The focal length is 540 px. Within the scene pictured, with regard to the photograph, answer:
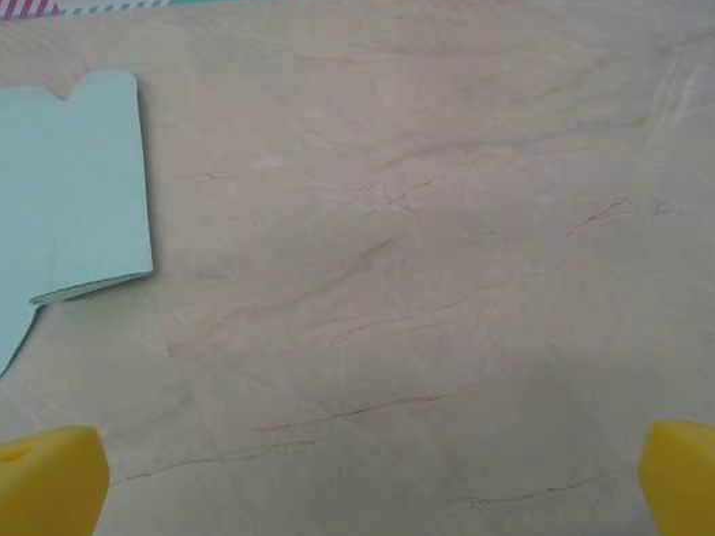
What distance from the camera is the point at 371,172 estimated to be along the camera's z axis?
246 millimetres

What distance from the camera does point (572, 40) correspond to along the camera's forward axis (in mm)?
306

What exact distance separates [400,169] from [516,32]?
0.467ft

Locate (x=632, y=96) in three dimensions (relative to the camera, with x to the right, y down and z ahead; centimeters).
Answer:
(14.1, -8.8, 26.9)

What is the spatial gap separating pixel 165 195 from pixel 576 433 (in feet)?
0.64

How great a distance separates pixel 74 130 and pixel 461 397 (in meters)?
0.24

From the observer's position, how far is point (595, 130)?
0.831 feet

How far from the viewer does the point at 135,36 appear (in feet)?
1.15

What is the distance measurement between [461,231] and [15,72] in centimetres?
30.1

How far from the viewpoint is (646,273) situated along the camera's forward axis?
0.653ft

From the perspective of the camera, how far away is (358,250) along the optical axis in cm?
21.7

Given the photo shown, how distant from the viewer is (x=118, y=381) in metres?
0.19

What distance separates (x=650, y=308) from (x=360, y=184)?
126 mm

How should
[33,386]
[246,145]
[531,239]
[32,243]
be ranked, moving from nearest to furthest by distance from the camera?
[33,386] < [531,239] < [32,243] < [246,145]

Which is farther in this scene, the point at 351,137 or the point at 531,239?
the point at 351,137

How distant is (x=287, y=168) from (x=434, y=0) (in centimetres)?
18.4

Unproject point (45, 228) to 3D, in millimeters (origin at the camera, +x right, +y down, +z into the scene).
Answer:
(-140, -18, 240)

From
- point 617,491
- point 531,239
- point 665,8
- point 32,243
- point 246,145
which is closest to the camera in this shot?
point 617,491

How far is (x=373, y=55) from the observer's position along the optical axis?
0.31m

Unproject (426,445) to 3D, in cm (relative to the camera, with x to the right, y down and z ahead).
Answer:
(2.1, 5.4, 16.6)

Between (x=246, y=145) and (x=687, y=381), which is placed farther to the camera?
(x=246, y=145)

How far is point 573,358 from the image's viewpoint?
7.08 inches

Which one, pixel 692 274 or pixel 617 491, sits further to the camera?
pixel 692 274
